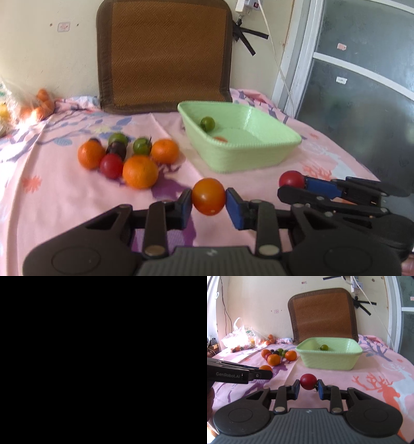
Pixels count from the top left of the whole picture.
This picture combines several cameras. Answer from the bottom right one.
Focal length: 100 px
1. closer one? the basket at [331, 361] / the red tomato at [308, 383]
The red tomato
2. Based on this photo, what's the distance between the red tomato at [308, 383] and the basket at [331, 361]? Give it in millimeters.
99 mm
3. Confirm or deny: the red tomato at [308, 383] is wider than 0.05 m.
No
